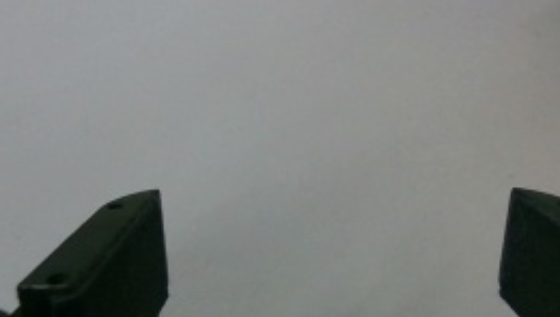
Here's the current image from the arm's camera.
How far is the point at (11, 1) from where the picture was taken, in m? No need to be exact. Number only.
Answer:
0.32
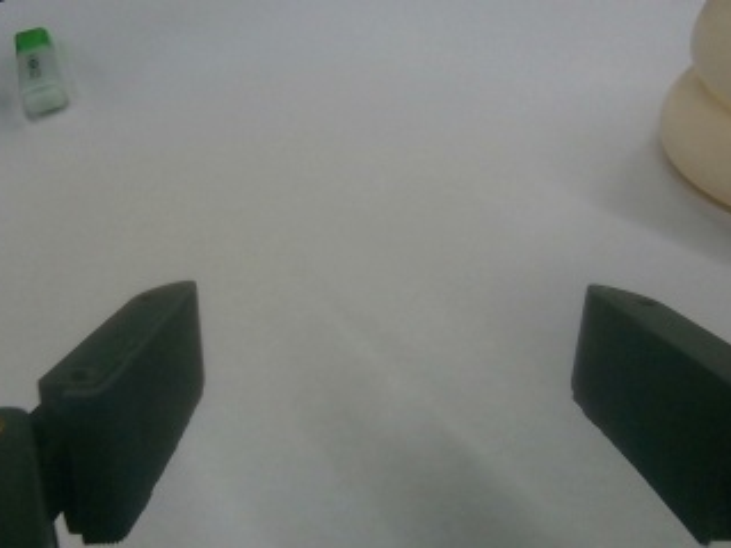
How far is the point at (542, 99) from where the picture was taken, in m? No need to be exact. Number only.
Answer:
0.26
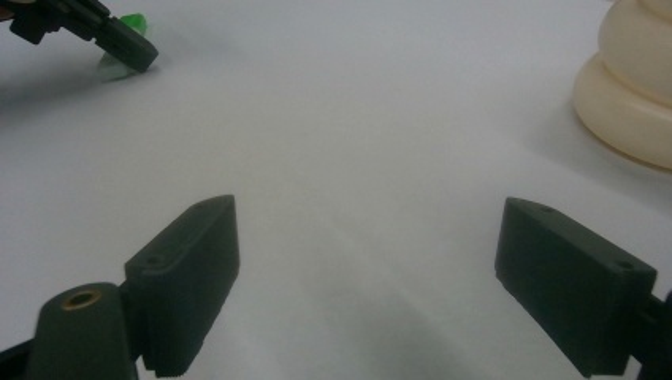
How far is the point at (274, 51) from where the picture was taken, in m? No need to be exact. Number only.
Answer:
0.31
